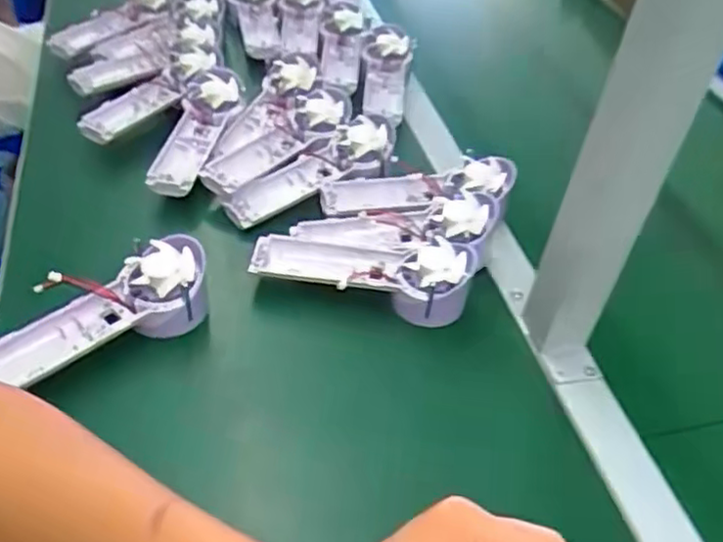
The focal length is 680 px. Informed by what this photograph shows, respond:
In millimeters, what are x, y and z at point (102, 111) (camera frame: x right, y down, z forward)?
(-244, -150, 644)

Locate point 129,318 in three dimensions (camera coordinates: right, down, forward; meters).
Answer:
(-0.165, 0.034, 0.489)

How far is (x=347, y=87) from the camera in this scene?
70.7 cm

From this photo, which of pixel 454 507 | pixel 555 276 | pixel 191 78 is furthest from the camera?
pixel 191 78

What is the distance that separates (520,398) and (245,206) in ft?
0.93

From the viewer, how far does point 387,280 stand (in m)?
0.53

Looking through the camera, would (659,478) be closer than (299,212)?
Yes

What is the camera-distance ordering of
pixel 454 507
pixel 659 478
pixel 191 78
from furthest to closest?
1. pixel 191 78
2. pixel 659 478
3. pixel 454 507

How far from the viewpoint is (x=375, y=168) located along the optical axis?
62.6cm

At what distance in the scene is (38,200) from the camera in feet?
2.42

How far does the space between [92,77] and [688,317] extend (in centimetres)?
64.4

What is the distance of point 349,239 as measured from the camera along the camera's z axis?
570mm

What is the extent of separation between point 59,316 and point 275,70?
1.110ft

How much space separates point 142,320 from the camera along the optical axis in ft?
1.61

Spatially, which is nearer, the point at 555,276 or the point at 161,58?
the point at 555,276

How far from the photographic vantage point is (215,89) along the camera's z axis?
65.9 cm

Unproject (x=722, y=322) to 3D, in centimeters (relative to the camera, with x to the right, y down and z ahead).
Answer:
(35.4, 5.0, 66.2)

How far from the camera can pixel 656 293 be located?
66.3cm

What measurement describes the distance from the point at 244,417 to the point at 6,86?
73.6 centimetres

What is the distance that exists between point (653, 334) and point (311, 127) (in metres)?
0.40

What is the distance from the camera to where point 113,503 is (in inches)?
12.45

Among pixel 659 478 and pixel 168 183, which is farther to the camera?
pixel 168 183

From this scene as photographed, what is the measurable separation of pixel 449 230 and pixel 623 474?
22.7 cm
